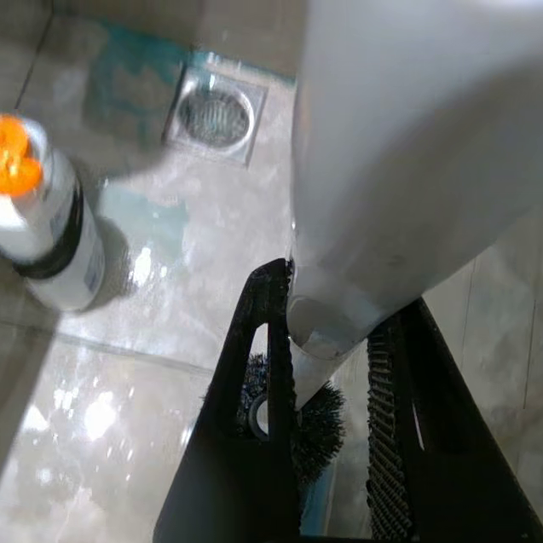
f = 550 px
From the camera's point of view, is the orange cap at 0,137 or the floor drain at 212,112 farther away?
=> The floor drain
The floor drain at 212,112 — how wide is it in reality?
=> 83 millimetres
